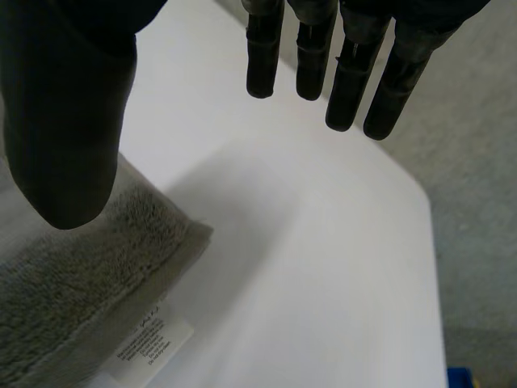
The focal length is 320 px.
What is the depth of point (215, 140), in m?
0.328
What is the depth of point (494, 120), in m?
0.515
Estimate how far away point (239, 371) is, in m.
0.202
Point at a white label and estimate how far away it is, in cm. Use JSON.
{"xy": [149, 343], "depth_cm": 18.4}
